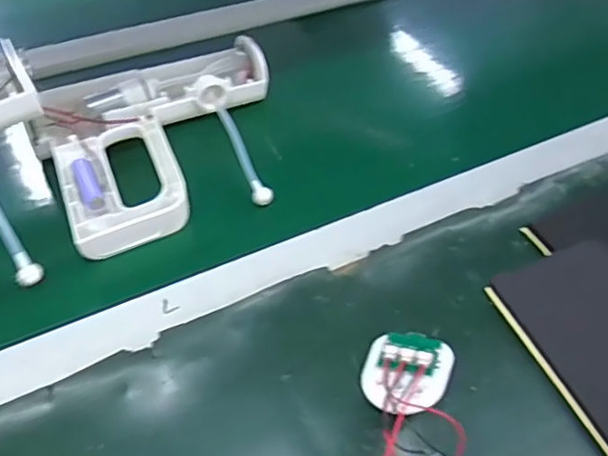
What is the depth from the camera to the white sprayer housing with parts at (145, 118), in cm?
49.5
